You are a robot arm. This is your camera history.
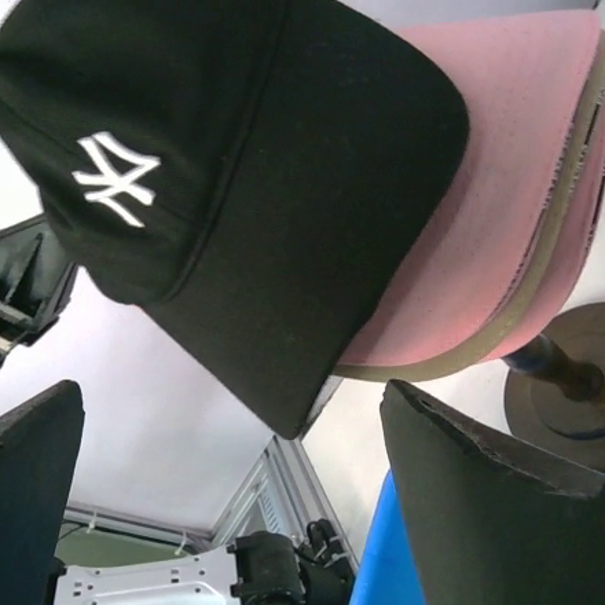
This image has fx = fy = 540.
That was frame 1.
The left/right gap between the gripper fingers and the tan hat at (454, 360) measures 8.5 cm right.
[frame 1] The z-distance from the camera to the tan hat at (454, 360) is 20.6 cm.
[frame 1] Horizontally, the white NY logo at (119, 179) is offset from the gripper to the left.
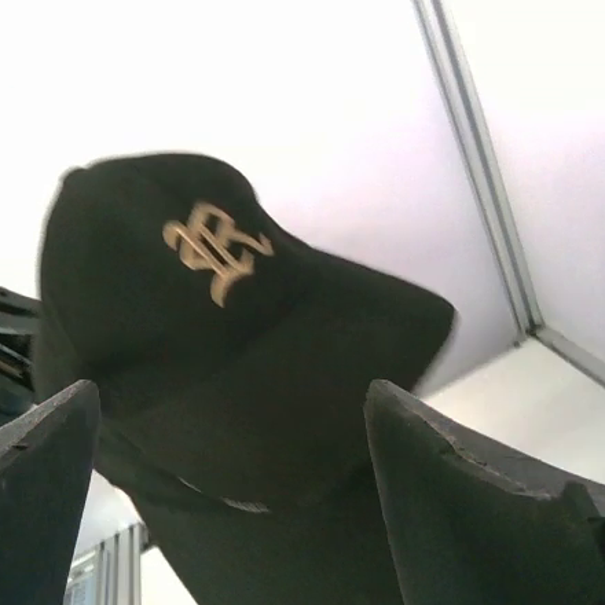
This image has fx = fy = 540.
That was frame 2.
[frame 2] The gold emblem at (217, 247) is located 13.7 cm from the end effector's fingertips.
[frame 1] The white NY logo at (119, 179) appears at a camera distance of 20.0 cm.
